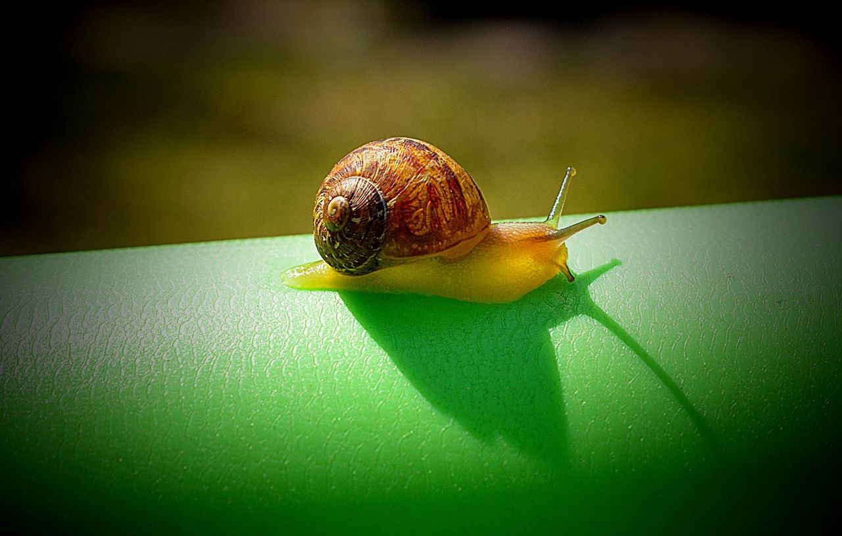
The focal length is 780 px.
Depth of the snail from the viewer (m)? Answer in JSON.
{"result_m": 0.128}
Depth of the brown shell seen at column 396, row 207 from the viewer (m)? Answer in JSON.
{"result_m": 0.127}
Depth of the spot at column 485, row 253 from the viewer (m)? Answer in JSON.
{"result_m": 0.135}
